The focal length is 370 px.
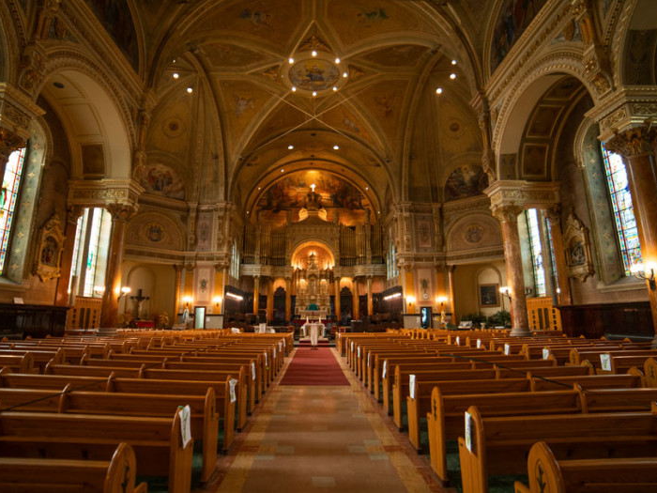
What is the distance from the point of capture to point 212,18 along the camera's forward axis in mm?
15676

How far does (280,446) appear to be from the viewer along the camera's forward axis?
3.75 metres

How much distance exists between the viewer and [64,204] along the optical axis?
13557 mm

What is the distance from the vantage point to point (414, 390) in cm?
366

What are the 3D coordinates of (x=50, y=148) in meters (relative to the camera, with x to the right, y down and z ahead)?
(-9.99, -3.50, 12.75)

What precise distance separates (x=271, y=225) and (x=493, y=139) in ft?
77.4

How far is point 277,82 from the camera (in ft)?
67.7

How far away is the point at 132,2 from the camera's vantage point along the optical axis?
1185 cm

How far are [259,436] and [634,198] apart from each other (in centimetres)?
899

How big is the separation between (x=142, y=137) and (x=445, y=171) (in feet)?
57.5

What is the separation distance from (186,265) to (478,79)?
1798cm

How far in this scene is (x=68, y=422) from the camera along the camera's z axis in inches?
81.5

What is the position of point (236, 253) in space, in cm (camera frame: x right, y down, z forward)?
(-748, 53, 2918)

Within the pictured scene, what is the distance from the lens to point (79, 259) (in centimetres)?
1578

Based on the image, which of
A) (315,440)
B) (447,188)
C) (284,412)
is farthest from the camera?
(447,188)

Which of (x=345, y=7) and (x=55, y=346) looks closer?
(x=55, y=346)

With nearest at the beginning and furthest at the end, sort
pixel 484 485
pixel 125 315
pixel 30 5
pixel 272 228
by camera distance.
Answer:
pixel 484 485
pixel 30 5
pixel 125 315
pixel 272 228

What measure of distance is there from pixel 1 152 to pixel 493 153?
14.2 metres

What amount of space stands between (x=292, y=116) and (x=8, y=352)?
69.8ft

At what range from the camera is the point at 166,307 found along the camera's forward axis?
2201cm

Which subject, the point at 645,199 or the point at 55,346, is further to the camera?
the point at 645,199

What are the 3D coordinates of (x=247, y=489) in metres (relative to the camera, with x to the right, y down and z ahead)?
(-0.63, 1.86, 2.80)

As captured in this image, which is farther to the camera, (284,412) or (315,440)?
(284,412)
